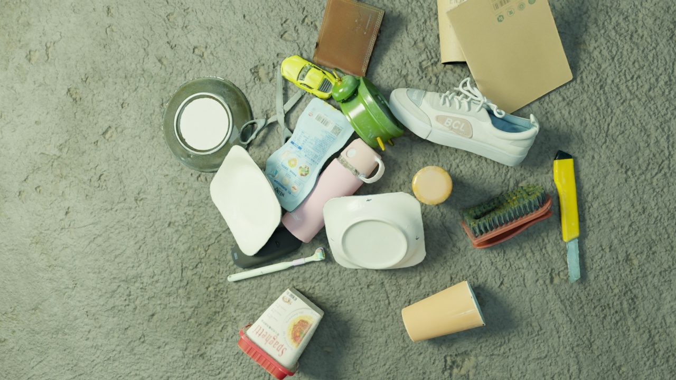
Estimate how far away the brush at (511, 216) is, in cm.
80.1
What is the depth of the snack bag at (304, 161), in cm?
83.8
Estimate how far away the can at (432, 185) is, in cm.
77.3
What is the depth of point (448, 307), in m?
0.775
